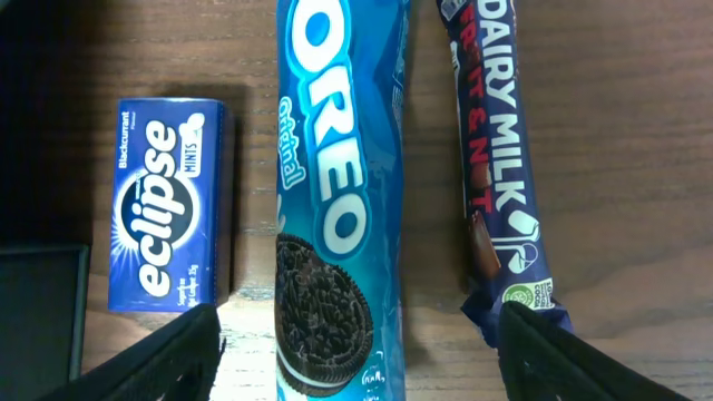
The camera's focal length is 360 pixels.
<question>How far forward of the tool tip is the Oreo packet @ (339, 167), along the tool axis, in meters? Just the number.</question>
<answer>0.031</answer>
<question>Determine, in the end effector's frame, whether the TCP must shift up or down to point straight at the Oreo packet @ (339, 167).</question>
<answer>up</answer>
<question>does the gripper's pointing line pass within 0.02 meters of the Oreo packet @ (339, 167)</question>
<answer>no</answer>
